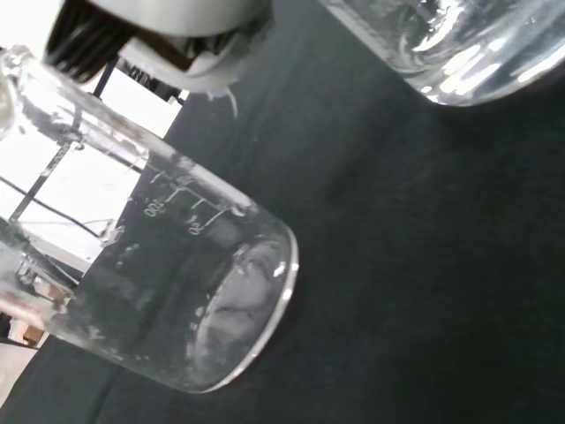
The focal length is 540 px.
Prompt: What's the depth to the spot at (551,110) (cm)? Number only.
Response: 11.3

Prompt: Of the two, the spot at (118,281) and the spot at (107,384), which is closest to the camera?
Response: spot at (118,281)

Prompt: Is distance camera to the spot at (327,380) smaller than 20 centimeters? Yes or no?
Response: yes

Prompt: how far between the spot at (327,380) and the spot at (107,384)
Give it in cm. Number only.
Response: 15.8

